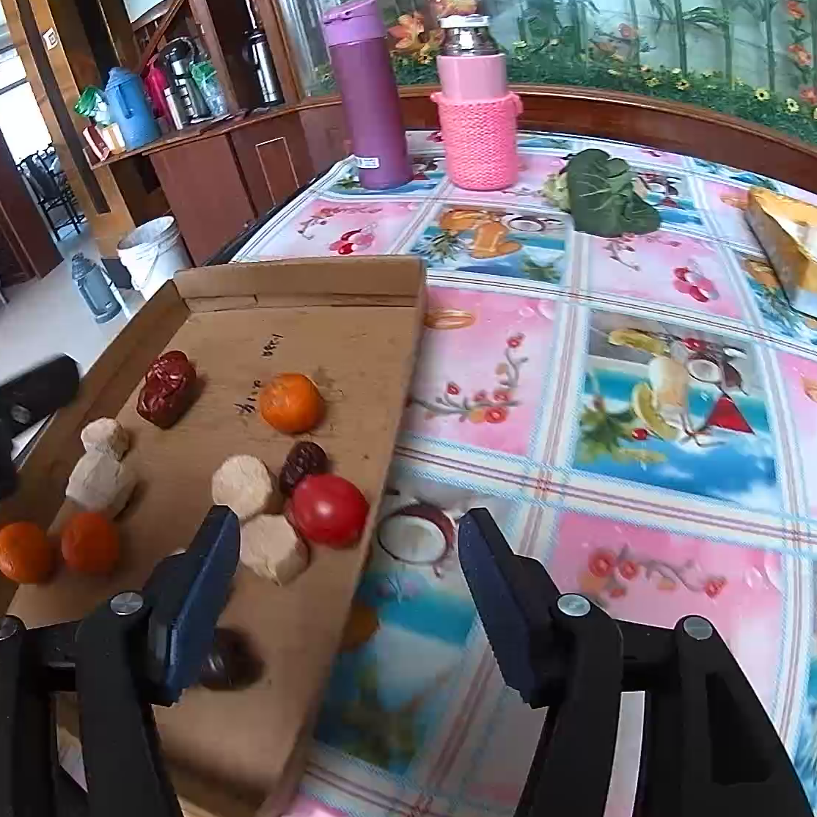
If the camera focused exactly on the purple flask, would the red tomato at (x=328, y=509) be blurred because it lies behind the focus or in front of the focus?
In front of the focus
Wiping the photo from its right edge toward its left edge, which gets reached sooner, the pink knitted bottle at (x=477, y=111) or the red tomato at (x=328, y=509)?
The pink knitted bottle
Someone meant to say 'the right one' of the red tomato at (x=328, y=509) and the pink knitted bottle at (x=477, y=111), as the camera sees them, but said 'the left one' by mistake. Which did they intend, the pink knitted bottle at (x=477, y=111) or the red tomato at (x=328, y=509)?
The pink knitted bottle
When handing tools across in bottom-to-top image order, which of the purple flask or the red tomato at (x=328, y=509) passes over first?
The red tomato
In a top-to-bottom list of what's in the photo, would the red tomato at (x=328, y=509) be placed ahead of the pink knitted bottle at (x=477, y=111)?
No
